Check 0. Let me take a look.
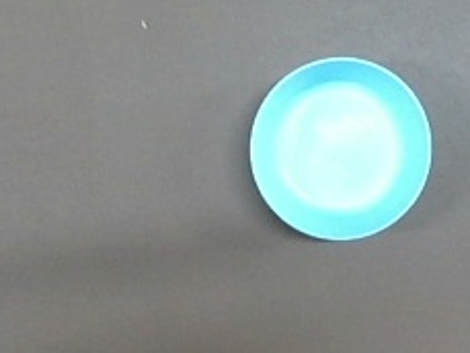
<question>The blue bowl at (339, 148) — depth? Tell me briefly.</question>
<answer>Roughly 56.5 centimetres.</answer>
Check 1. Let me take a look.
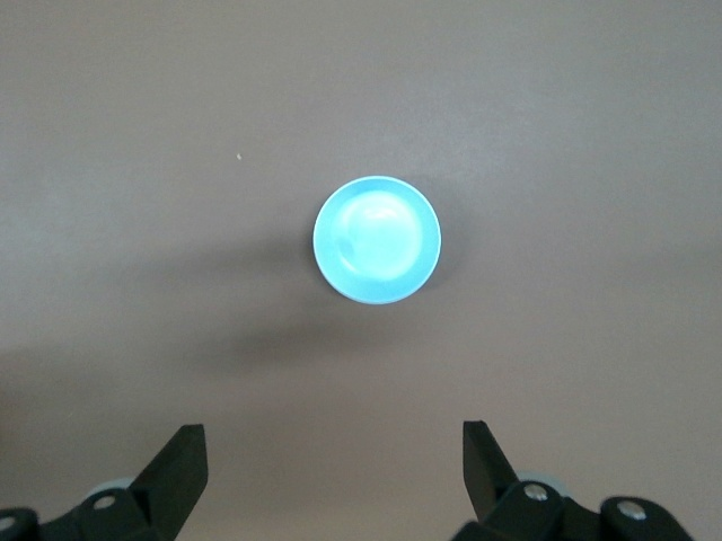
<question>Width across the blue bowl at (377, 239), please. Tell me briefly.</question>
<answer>Maybe 12.5 centimetres.</answer>
